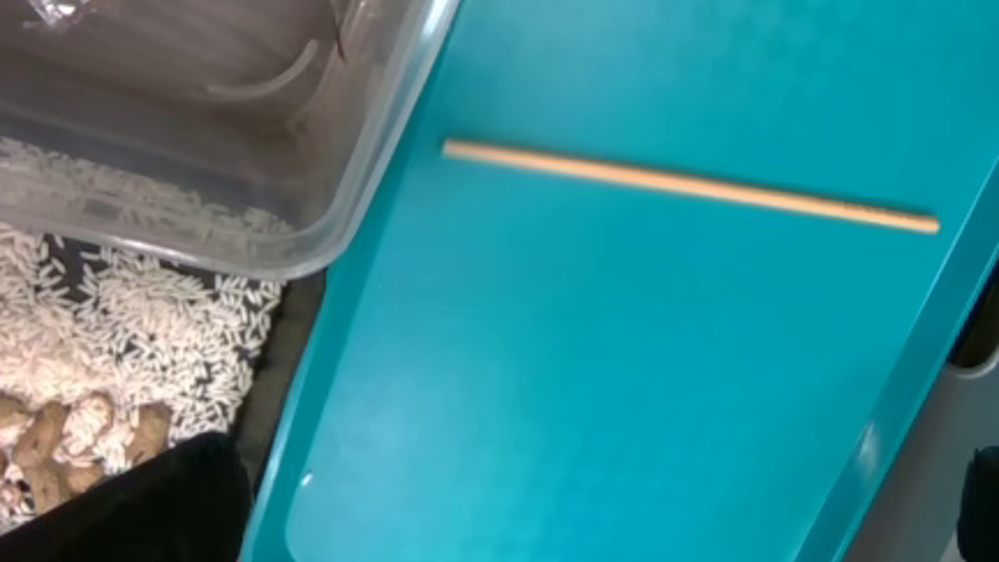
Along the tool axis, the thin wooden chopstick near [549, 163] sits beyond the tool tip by 20.7cm.
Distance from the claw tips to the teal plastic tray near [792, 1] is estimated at 26.0cm.
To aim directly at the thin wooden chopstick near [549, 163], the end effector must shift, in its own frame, down.
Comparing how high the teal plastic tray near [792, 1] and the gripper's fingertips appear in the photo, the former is higher.
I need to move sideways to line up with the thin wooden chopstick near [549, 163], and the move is 2.2cm left.
